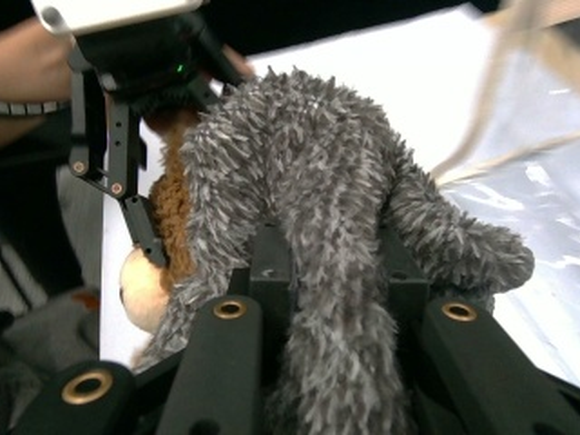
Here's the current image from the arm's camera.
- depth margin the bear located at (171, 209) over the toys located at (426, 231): 12.9 cm
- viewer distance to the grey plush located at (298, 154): 10.3 cm
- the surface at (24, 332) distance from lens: 37.2 cm
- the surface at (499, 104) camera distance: 41.7 cm
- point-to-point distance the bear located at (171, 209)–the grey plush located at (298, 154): 13.8 cm
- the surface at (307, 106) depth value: 11.9 cm
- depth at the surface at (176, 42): 20.0 cm
